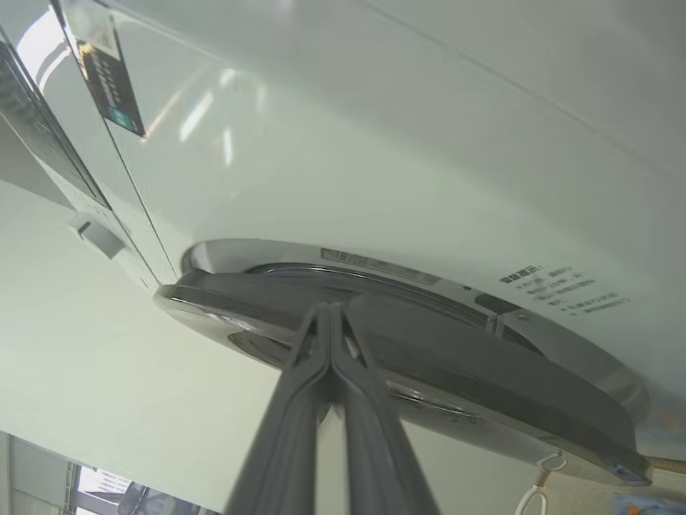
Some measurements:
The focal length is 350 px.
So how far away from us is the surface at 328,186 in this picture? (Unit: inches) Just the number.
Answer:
5.3
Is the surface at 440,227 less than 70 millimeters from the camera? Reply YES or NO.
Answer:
NO.
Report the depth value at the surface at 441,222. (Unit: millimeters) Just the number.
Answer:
132
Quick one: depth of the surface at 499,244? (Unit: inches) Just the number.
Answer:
5.2
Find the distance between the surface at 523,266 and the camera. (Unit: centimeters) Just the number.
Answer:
13.8
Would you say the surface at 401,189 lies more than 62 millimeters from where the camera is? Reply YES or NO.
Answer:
YES.
